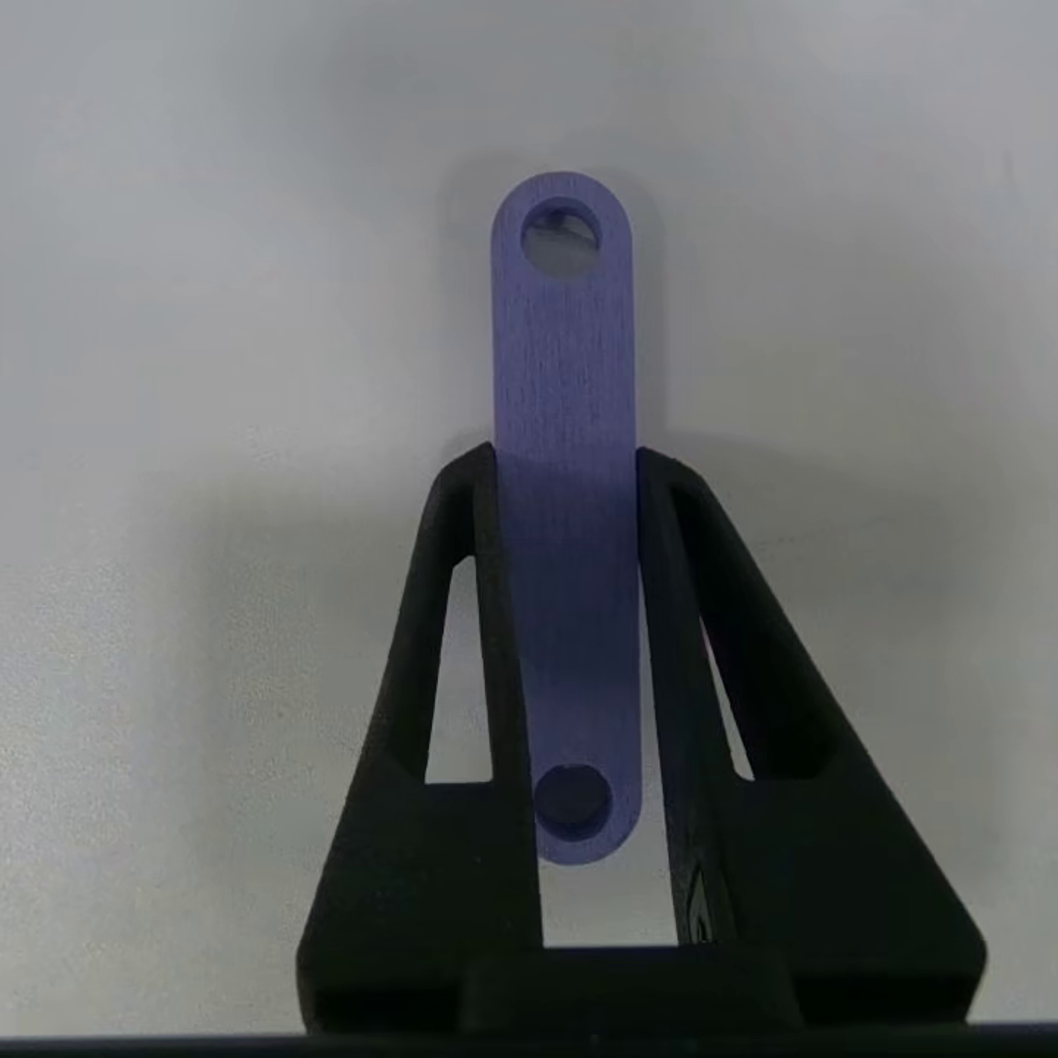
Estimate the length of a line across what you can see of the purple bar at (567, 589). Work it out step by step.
Physical span ≈ 8.4 cm
Opposite edges: (560, 172), (572, 863)
Span in pixels = √((572 − 560)² + (863 − 172)²) = 691 px
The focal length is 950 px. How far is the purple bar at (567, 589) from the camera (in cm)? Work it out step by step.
Distance from the camera = focal length × physical span ÷ span in pixels = 950 × 8.4 ÷ 691 = 11.5 cm
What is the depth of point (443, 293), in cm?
12.7
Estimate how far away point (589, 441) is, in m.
0.12
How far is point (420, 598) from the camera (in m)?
0.10
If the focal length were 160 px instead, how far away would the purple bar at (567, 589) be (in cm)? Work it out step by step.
Distance from the camera = focal length × physical span ÷ span in pixels = 160 × 8.4 ÷ 691 = 1.9 cm
